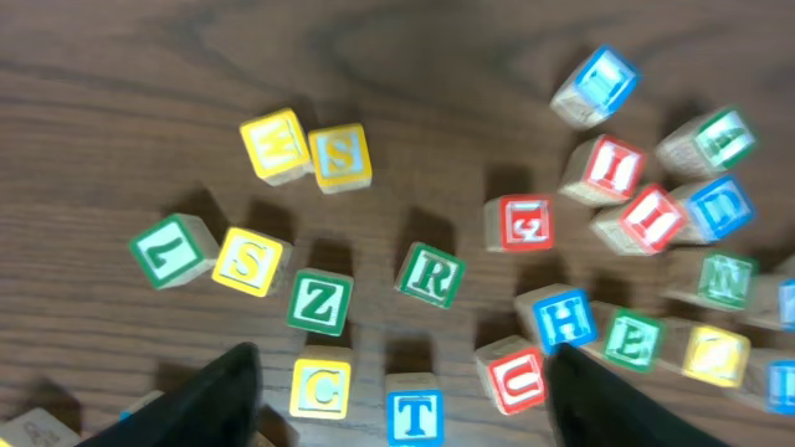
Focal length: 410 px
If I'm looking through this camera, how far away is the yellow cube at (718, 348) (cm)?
22.9 cm
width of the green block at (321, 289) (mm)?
30 mm
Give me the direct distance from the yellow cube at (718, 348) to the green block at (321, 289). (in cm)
22.8 cm
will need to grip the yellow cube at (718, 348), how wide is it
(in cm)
3.5 cm
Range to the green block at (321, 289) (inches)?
8.5 in
